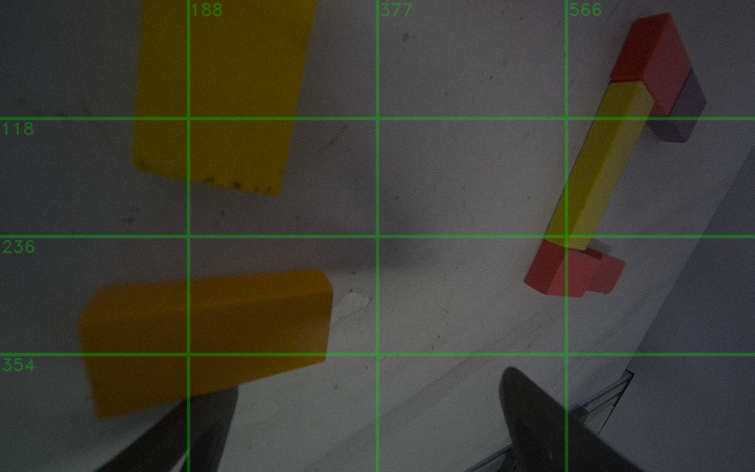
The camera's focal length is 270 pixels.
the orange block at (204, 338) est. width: 0.031 m.
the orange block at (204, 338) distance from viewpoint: 0.071 m.
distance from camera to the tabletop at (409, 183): 0.106 m.
